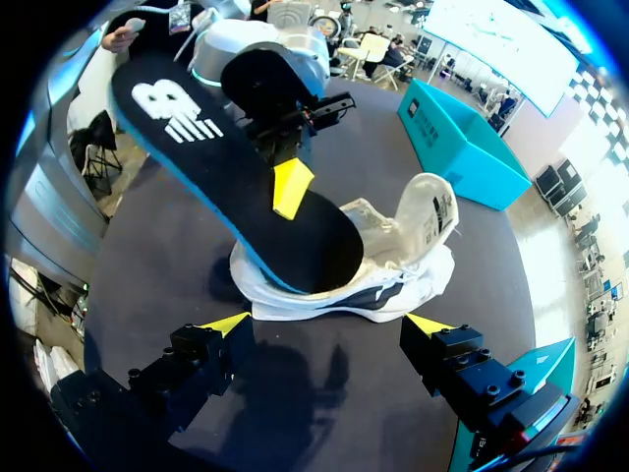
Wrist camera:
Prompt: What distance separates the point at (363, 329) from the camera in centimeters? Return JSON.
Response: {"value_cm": 24.6}

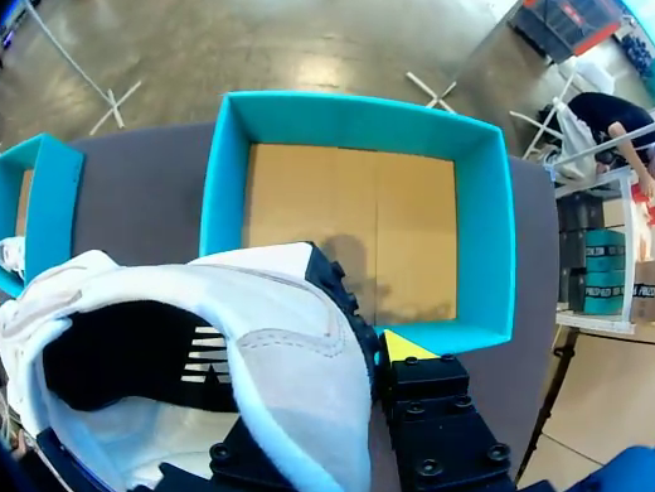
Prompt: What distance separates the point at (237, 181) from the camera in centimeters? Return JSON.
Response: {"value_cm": 35.2}

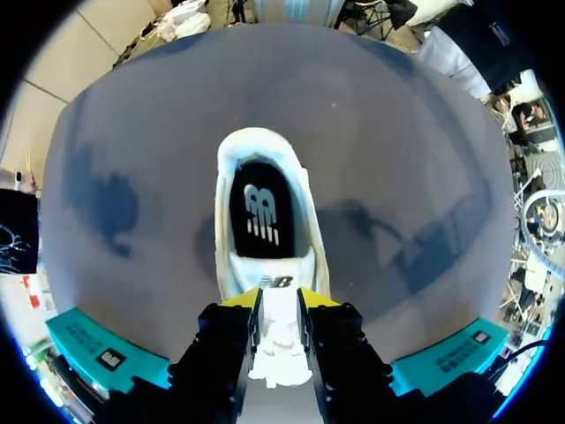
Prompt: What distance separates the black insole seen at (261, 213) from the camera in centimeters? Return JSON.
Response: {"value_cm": 17.5}

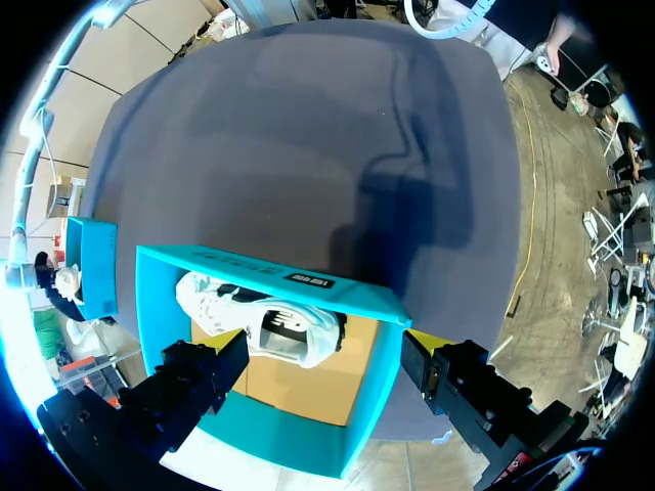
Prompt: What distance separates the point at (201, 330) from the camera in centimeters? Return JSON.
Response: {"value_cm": 36.6}

